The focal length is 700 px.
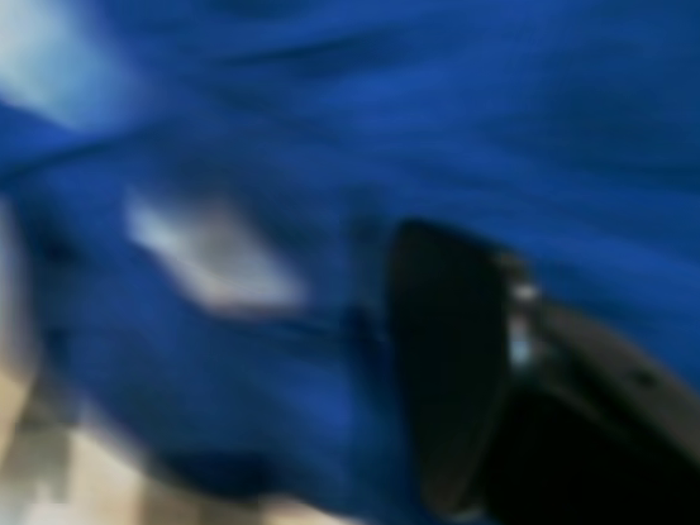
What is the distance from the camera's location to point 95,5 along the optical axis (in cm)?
19.4

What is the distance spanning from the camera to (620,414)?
72mm

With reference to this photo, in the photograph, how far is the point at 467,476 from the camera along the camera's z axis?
0.285ft

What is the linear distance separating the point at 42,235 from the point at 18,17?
0.245ft

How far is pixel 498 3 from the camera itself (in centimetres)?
18.6

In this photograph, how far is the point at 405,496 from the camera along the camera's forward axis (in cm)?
18.2

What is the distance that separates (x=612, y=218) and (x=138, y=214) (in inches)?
4.47

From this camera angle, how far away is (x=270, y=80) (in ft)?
0.613

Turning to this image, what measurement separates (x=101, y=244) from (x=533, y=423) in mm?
130

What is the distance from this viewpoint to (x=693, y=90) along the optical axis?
7.32 inches

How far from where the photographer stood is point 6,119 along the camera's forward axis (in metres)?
0.169

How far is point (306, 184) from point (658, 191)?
0.265ft

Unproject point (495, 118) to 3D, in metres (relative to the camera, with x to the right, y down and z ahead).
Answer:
(0.034, -0.035, 0.187)

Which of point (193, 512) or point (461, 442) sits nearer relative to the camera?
point (461, 442)

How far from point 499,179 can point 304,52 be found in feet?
0.193

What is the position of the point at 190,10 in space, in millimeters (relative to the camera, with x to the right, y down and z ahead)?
(-44, -69, 191)

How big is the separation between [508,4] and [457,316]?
0.118m

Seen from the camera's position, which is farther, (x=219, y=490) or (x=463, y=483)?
(x=219, y=490)

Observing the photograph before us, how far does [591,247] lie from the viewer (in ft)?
0.570

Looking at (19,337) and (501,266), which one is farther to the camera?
(19,337)

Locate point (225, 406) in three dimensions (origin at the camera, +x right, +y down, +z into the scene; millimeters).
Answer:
(-33, 39, 184)
